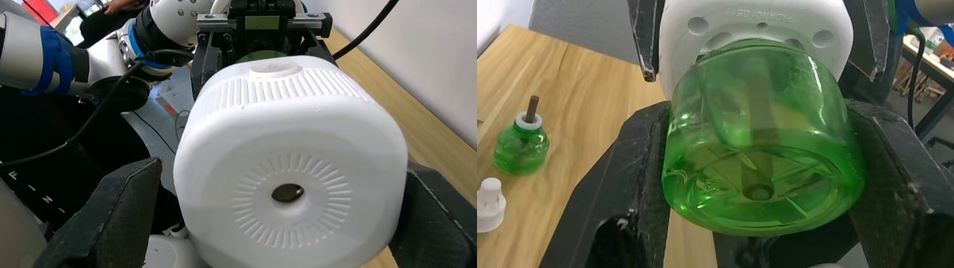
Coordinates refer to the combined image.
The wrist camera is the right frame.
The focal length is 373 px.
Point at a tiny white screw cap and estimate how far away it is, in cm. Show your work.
Pixel: (485, 205)
Edges: (478, 233), (495, 178)
Size in the image = √((495 - 478)² + (233 - 178)²) = 58 px
True size ≈ 4.3 cm
Depth = focal length × true size / size in the image = 373 × 4.3 / 58 = 27.7 cm
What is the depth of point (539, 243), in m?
0.288
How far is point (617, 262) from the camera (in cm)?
6.0
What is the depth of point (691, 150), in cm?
7.0
